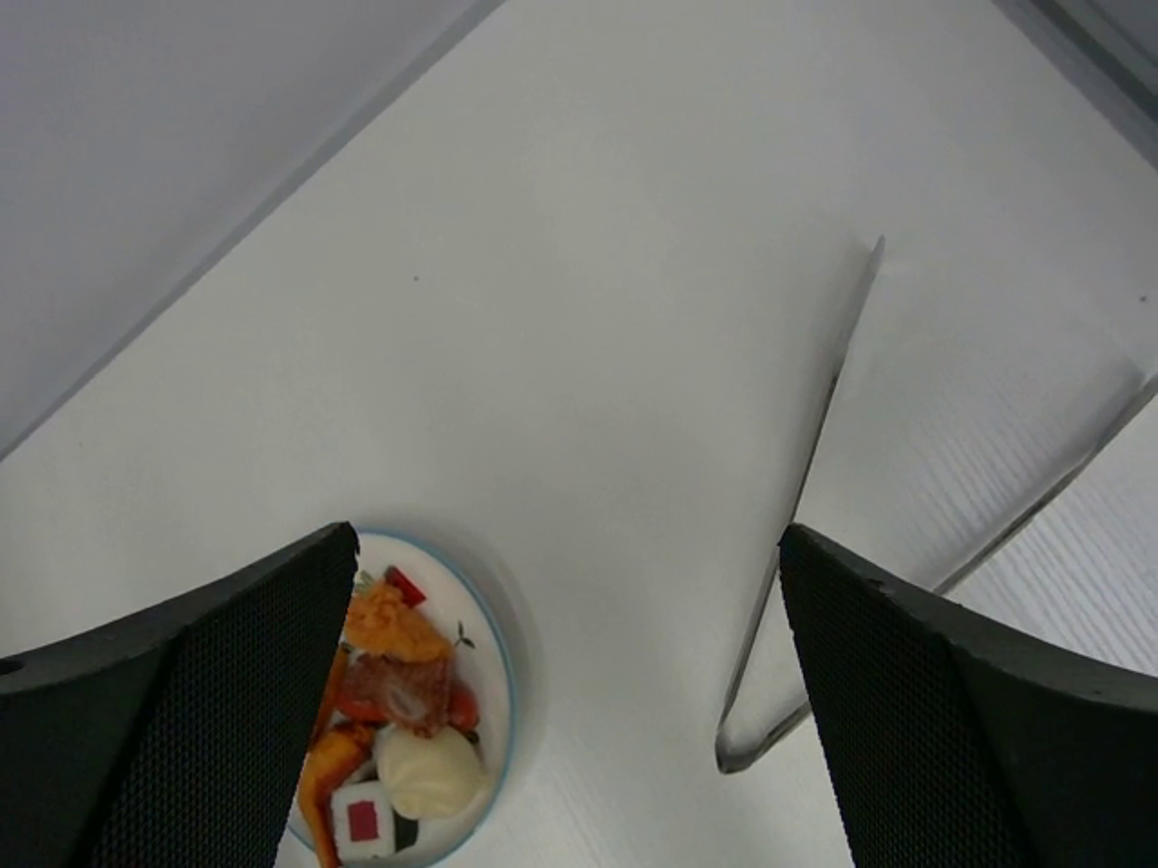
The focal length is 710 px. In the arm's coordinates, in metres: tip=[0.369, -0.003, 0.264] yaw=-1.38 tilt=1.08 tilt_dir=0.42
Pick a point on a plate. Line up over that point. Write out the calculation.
Plate: pixel (456, 606)
Where the gripper would land: (751, 548)
Error right in the picture ≈ -0.175 m
Error up in the picture ≈ -0.035 m
Picture right, in the arm's axes = (cos(yaw), sin(yaw)) = (cos(-1.38), sin(-1.38)) = (0.190, -0.982)
Picture up, in the arm's axes = (-sin(yaw), cos(yaw)) = (0.982, 0.190)
Move = error right · picture right + error up · picture up = -0.175 · (0.190, -0.982) + (-0.035) · (0.982, 0.190) = (-0.068, 0.165) m
New position = tip + move = (0.369, -0.003) + (-0.068, 0.165) = (0.301, 0.162) m
Distance to move = √((-0.068)² + 0.165²) = 0.178 m
Lined up before moving (within 0.02 m)? 0.178 ≥ 0.02, so no
